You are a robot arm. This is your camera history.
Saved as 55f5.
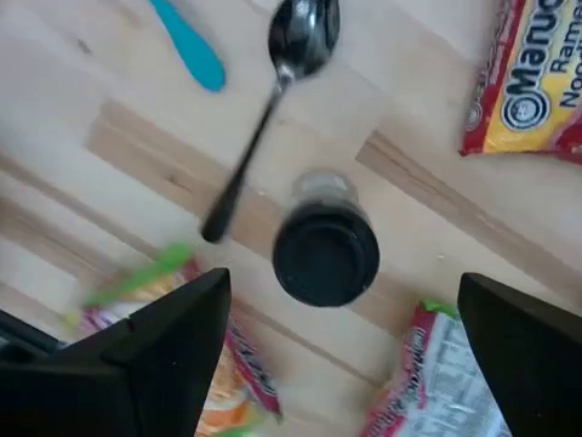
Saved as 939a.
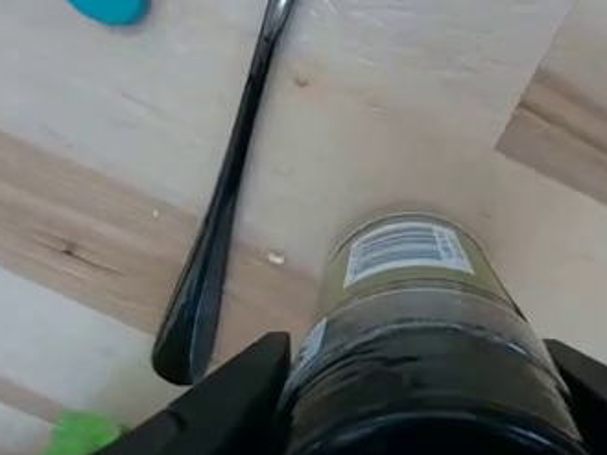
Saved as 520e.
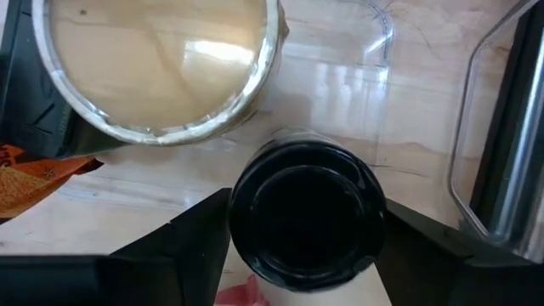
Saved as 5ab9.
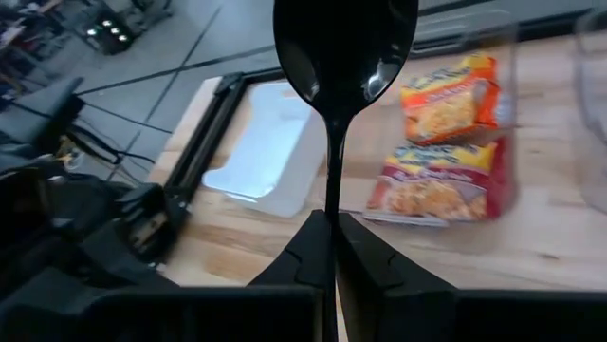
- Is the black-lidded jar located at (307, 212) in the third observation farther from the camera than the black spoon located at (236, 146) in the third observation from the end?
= No.
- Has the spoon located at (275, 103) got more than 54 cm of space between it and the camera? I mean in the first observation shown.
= No.
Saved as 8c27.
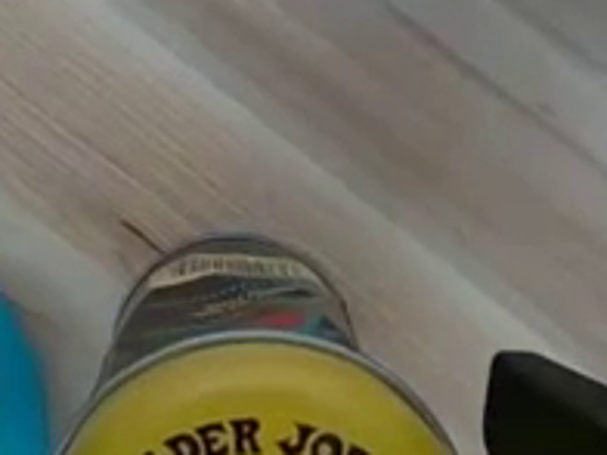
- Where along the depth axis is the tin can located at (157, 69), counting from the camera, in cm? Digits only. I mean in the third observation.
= 6.7
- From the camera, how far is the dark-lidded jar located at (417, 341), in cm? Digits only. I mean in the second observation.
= 7.3
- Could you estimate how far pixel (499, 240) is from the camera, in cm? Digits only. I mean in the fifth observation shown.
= 21.3
